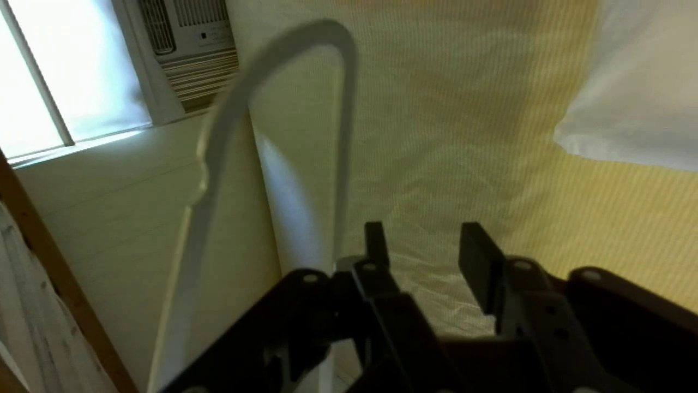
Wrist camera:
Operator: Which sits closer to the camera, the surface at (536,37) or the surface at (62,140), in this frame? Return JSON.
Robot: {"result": "surface at (536,37)"}
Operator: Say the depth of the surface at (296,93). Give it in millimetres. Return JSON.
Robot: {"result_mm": 1020}
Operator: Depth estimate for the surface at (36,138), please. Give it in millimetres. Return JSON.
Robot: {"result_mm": 987}
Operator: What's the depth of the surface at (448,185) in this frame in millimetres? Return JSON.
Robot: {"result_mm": 763}
